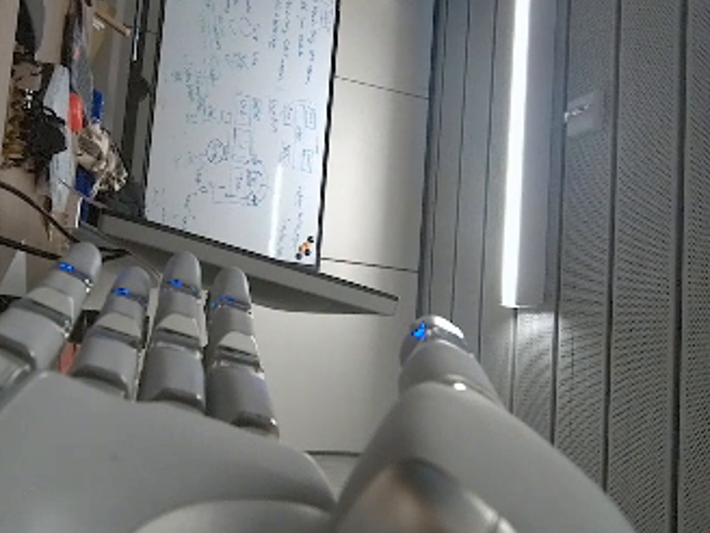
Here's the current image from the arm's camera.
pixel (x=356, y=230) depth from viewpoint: 2.44m
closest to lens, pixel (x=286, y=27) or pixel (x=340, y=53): Pixel (x=286, y=27)
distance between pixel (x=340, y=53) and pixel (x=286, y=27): 0.42m
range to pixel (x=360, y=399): 2.40m
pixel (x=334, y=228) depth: 2.39m
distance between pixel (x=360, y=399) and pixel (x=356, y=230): 0.78m
